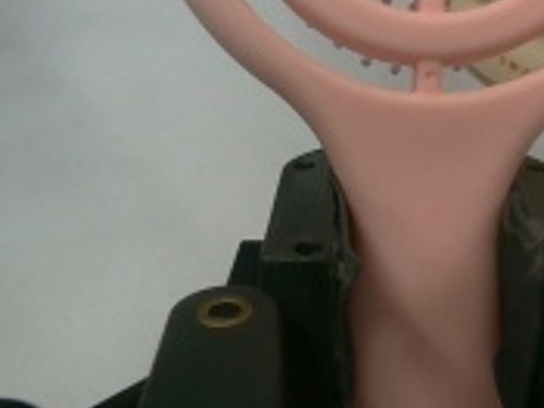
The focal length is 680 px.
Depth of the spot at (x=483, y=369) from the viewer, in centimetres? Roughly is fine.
9
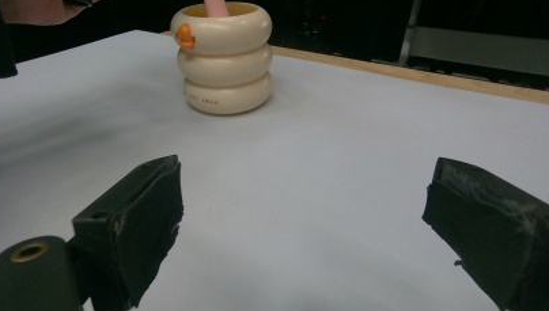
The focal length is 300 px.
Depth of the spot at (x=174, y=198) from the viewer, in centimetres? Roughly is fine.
8
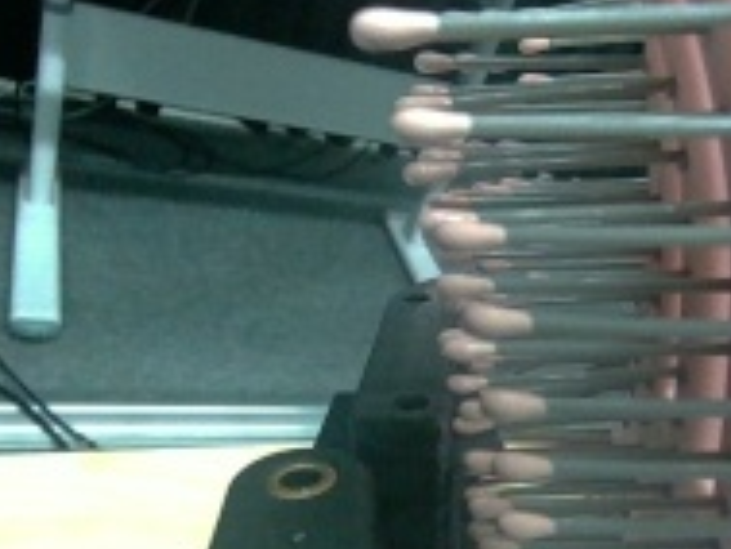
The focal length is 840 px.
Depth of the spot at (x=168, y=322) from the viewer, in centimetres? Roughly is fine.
148
